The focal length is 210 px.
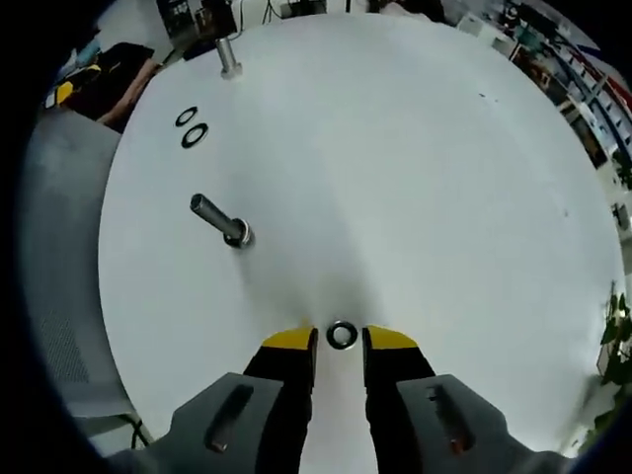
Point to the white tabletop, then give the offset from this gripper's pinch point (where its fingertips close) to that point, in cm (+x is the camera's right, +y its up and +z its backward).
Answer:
(415, 178), offset (6.2, 10.5, -3.7)

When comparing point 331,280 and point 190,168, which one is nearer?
point 331,280

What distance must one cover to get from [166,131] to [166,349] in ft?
0.848

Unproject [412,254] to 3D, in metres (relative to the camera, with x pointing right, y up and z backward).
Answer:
(0.061, -0.013, -0.146)

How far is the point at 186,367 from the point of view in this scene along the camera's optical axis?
0.383 feet

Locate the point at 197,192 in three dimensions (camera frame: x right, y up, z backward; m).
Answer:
(-0.119, 0.040, -0.160)

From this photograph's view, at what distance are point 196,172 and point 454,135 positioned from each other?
27.4 cm

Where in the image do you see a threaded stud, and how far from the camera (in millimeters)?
[220,219], 98 millimeters

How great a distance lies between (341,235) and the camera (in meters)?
0.150

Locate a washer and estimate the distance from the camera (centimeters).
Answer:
(342, 335), 13.0 centimeters

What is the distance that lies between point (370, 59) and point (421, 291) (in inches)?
12.56

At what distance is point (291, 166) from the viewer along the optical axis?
166 mm

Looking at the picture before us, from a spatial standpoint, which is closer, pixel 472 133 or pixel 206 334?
pixel 206 334

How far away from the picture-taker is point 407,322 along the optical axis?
132 millimetres

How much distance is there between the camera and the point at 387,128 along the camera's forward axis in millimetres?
180

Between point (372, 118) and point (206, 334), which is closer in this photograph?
point (206, 334)

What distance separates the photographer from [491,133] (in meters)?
0.190

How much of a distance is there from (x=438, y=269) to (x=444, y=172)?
0.300ft

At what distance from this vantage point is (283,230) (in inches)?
5.92

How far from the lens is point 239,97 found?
0.198 m
